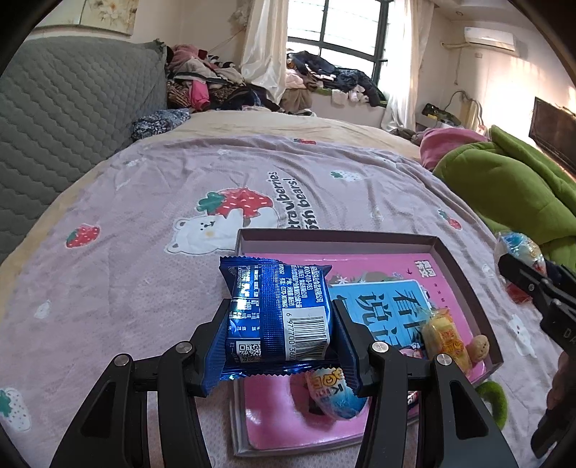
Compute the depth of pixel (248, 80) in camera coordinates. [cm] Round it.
about 156cm
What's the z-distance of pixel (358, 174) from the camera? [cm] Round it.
about 48cm
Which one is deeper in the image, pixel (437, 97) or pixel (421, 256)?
pixel (437, 97)
